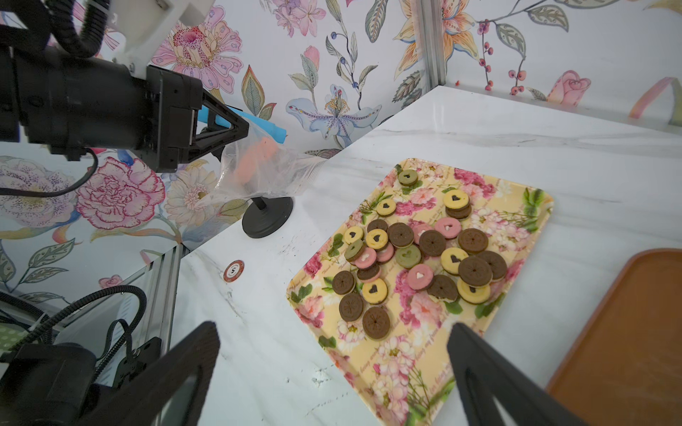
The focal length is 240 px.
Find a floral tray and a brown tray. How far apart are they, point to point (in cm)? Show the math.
Floral tray: at (396, 370), depth ≈ 23.4 cm
Brown tray: at (616, 380), depth ≈ 17.7 cm
Offset in the image plane ≈ 15.0 cm
Depth offset = 23.4 - 17.7 = 5.7 cm
Straight-line distance = √(offset in the image plane² + depth offset²) = √(15.0² + 5.7²) = 16.0 cm
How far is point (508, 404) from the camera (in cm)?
6.6
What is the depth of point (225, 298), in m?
0.388
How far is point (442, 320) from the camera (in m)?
0.247
